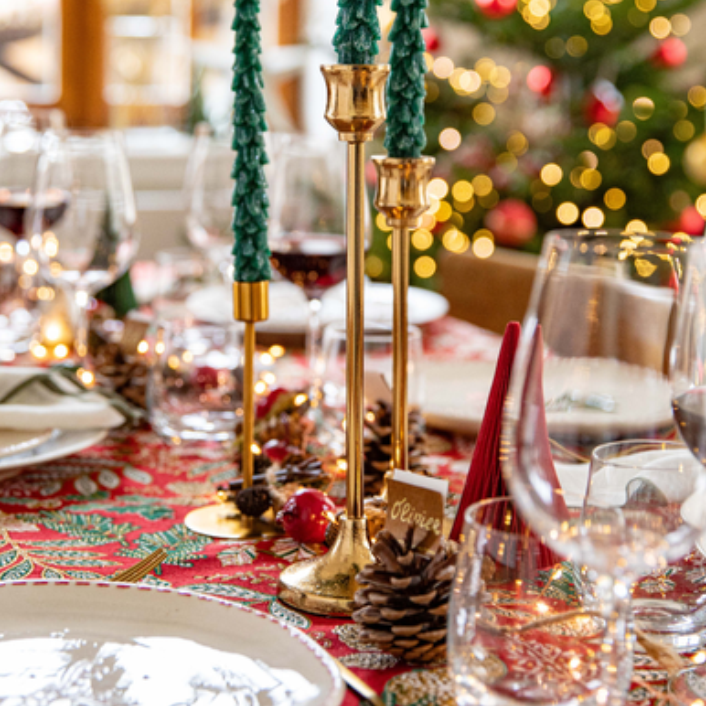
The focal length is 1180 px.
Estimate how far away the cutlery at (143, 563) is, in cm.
65.8
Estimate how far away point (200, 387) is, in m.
0.940
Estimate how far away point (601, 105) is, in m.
2.723
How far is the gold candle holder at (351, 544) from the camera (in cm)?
62.1
